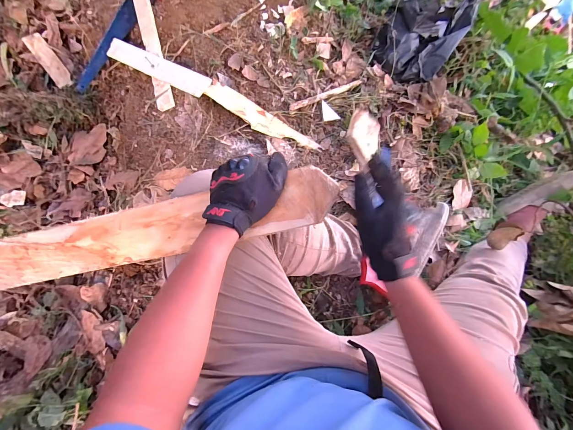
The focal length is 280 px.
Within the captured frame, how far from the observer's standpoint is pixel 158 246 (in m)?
0.44

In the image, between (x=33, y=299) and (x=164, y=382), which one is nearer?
(x=164, y=382)

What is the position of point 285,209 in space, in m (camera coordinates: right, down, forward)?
(-0.001, -0.008, 0.418)

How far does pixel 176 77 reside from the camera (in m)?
0.68

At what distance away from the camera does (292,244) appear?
51.8 centimetres

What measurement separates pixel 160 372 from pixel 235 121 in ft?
1.95

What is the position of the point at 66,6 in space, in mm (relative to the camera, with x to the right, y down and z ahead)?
(-707, -672, 890)

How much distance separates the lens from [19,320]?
644mm

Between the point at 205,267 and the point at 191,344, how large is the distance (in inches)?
3.49

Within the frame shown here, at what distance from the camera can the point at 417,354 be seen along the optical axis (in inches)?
14.82

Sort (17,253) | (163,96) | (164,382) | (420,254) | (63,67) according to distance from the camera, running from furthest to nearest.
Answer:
(63,67), (163,96), (420,254), (17,253), (164,382)

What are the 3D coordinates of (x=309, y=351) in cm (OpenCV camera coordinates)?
(3.6, 21.0, 42.6)

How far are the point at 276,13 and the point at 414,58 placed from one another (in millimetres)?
441

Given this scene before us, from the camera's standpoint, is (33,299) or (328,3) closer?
(33,299)

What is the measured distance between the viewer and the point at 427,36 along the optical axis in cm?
86.1

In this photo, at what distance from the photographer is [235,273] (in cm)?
44.5

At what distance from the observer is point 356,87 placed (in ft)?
2.74

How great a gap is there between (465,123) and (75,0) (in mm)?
1276

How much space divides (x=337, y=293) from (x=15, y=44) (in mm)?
1347

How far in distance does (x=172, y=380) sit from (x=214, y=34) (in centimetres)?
80.9

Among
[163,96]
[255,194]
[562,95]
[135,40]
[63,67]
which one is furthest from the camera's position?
[562,95]

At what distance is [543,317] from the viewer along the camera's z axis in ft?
2.31
